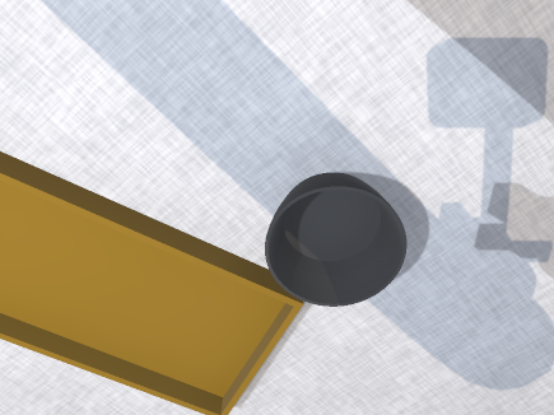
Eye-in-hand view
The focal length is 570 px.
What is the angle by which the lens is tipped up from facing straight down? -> 29 deg
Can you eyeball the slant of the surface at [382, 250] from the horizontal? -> 75 deg
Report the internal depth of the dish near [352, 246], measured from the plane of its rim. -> 0.04 meters
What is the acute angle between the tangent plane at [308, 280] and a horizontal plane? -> 77 deg
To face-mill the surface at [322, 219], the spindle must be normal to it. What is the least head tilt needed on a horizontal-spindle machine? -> 90 deg
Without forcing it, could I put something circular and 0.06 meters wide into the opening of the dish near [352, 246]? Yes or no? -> Yes
